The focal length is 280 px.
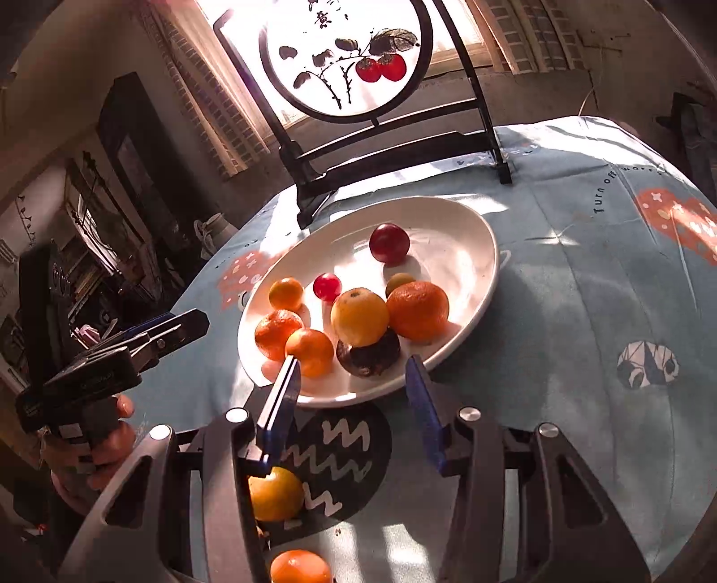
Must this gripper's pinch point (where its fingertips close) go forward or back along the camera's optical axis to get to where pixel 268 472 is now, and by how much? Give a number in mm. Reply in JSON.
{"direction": "back", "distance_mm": 69}

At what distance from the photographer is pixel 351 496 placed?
0.454 feet

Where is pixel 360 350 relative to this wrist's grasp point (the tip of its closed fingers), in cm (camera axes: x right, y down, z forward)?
(0.2, 0.2, 5.0)

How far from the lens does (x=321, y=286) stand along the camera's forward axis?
0.264m

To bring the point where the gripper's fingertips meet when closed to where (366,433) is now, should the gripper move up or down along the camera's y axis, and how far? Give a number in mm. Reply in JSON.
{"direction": "down", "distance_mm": 57}

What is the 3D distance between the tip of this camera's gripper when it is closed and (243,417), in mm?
67

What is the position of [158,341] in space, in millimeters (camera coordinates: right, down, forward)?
(-112, 28, 127)

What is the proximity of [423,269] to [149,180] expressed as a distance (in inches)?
67.95

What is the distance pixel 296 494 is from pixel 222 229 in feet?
3.515

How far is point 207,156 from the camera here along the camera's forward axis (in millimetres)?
1011

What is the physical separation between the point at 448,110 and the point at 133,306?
3.692 m

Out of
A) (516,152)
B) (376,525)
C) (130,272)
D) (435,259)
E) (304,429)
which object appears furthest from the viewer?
(130,272)

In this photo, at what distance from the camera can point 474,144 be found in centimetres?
35.1

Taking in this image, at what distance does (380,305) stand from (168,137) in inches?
69.73

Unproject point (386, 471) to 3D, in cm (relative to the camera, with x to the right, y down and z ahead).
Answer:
(1.9, 10.9, 14.2)

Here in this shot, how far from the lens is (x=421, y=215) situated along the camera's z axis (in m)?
0.292

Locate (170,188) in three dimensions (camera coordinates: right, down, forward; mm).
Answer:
(-1082, -612, 1266)

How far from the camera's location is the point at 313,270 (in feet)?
1.101

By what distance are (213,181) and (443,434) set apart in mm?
1658

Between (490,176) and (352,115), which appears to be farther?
(352,115)

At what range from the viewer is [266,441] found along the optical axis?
0.066m

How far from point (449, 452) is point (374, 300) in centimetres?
11.2

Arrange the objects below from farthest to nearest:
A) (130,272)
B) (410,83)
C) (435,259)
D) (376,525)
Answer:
(130,272) > (410,83) > (435,259) > (376,525)

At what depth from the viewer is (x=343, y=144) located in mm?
418

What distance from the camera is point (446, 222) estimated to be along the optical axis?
10.43 inches

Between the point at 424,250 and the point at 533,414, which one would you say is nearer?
the point at 533,414

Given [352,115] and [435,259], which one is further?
[352,115]
